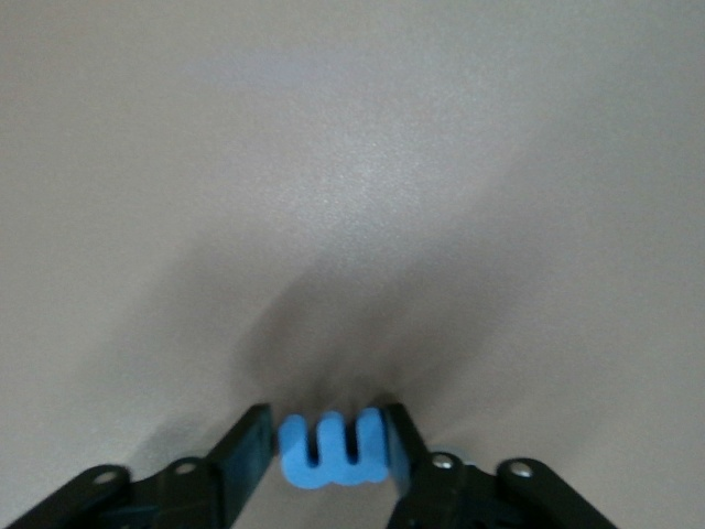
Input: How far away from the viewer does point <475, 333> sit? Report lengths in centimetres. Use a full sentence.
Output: The range from the camera to point <475, 333> is 14.9 centimetres.
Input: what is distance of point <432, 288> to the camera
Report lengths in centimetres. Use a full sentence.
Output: The distance from the camera to point <432, 288> is 14.9 centimetres.
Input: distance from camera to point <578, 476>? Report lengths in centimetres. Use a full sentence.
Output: The distance from the camera to point <578, 476> is 15.1 centimetres.
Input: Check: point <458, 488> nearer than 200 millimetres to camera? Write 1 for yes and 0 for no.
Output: 1
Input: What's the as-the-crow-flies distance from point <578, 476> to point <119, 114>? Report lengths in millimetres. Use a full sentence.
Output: The actual distance between point <578, 476> and point <119, 114> is close to 206 millimetres.
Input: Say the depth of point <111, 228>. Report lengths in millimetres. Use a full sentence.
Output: Looking through the camera, point <111, 228> is about 147 millimetres away.
